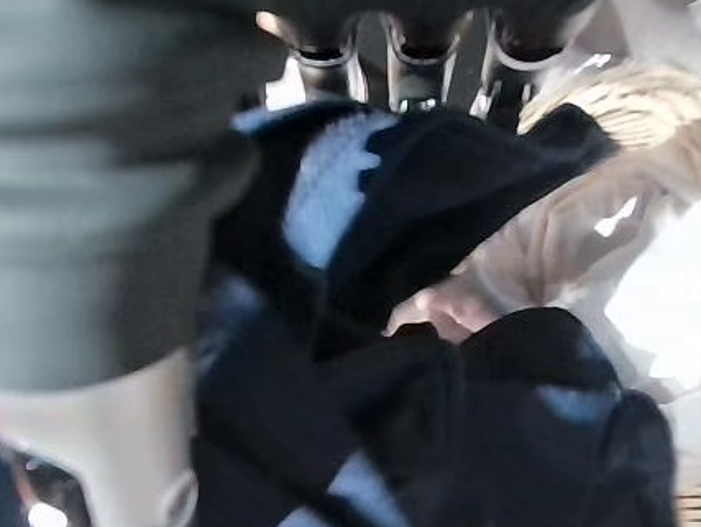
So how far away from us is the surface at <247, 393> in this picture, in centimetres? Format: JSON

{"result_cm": 9.1}

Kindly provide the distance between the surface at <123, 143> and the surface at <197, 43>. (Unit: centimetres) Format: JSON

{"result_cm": 1.2}

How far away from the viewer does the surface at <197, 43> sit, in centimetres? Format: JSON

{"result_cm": 5.3}

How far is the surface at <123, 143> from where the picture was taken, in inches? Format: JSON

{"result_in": 2.1}

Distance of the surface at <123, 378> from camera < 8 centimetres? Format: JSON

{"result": true}

